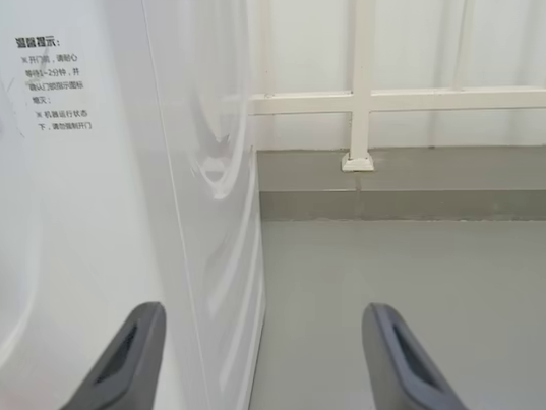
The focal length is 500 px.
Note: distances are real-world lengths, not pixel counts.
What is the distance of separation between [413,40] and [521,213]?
1.390 ft

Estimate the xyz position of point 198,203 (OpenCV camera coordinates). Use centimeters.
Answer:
(-5.7, 0.0, 37.5)

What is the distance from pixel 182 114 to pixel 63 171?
10.3cm

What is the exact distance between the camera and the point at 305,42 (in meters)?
1.15

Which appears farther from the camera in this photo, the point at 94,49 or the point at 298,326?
the point at 298,326

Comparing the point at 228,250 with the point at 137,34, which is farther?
the point at 228,250

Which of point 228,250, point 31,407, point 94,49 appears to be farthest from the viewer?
point 228,250

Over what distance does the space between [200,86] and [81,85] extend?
0.509 feet

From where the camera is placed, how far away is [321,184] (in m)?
1.11

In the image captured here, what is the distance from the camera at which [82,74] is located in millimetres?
239

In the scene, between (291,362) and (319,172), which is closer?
(291,362)

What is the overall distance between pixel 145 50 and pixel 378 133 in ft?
3.38

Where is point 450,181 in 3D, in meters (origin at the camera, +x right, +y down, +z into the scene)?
(0.366, -0.046, 1.094)

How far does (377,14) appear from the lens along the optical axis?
1117mm

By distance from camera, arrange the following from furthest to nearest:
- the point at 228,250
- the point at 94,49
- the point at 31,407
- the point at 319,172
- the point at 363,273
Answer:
the point at 319,172 > the point at 363,273 > the point at 228,250 > the point at 31,407 > the point at 94,49

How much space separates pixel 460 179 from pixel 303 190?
0.33 meters

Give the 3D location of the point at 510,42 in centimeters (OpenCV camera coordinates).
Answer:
(48.5, -33.1, 112.0)

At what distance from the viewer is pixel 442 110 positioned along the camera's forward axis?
1.12 m

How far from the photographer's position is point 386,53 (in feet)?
3.76

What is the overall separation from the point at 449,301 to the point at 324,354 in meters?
0.25

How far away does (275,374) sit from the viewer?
0.69 meters

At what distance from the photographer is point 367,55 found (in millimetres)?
1086

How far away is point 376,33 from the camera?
1.13m
